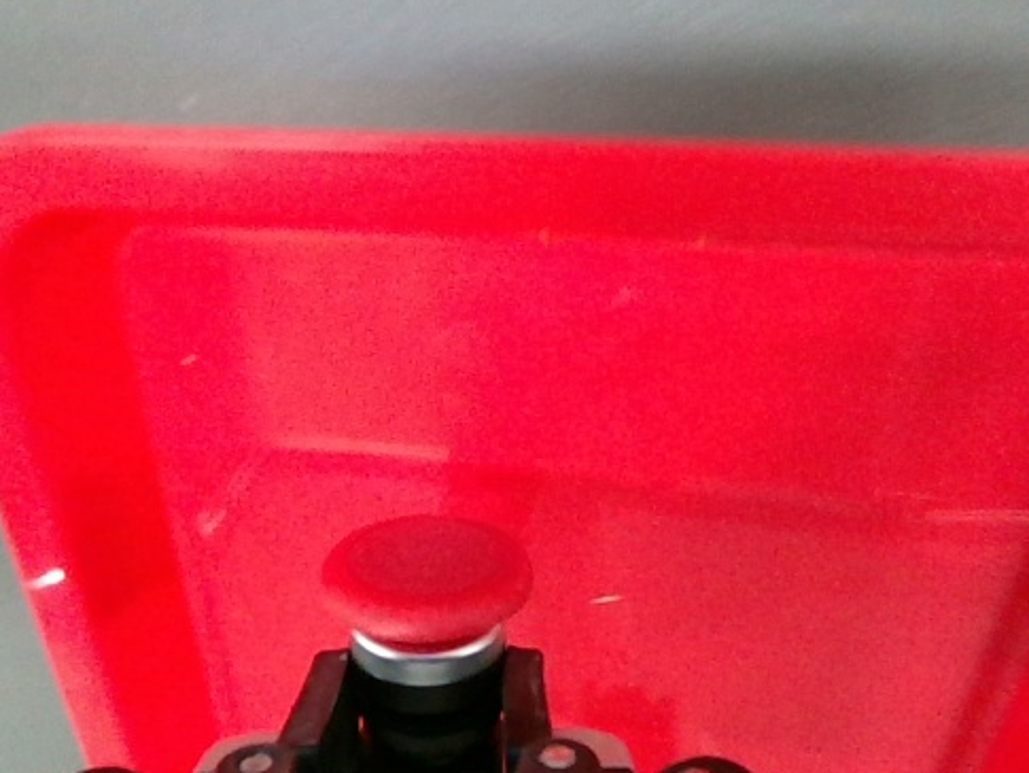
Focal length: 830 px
[request] Any idea how wide the red-capped button at pixel (x=421, y=582) is, in mm? No need to be exact. Write numbers in words.
[reply] thirty-six millimetres
[request] the red-capped button at pixel (x=421, y=582) or the red tray at pixel (x=803, y=413) nearer to camera
[reply] the red-capped button
